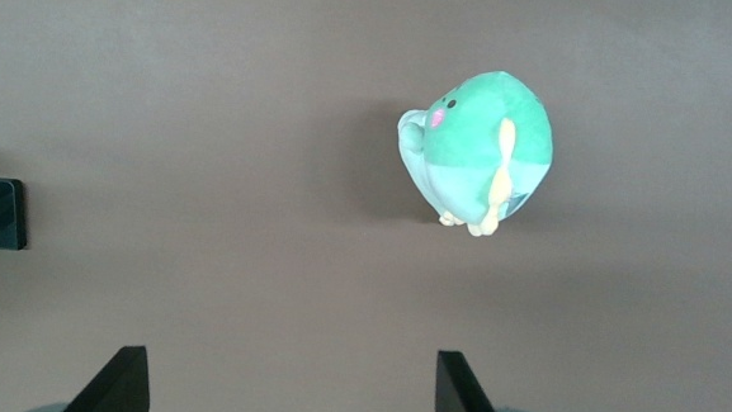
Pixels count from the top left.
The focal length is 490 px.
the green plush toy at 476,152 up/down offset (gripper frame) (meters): up: 0.058
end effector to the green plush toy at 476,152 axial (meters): 0.220
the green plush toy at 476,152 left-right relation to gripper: right
